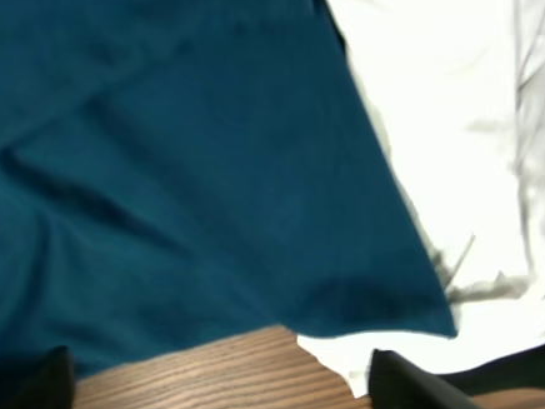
Question: If the robot turned its wrist camera as little as possible so that the blue garment at (118, 199) just slipped out of view, would it turn right or left?
Answer: right

Question: Would cropping away the left half of the photo leave the part of the blue garment at (118, 199) in it?
Answer: no

